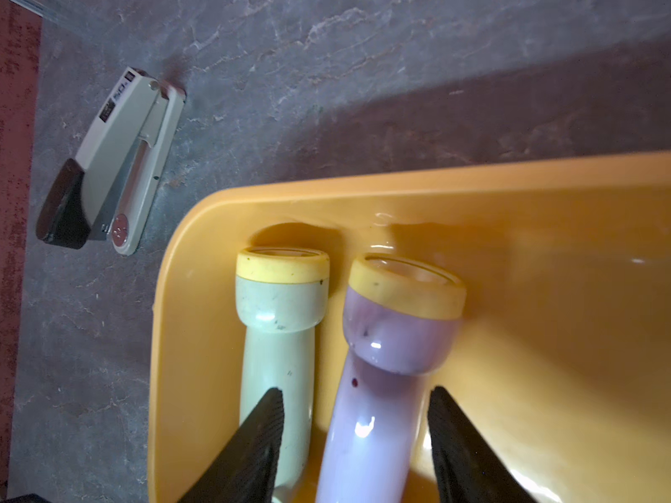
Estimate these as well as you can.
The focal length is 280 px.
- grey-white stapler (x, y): <111, 161>
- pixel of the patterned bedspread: Not visible.
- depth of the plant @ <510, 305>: No plant in view.
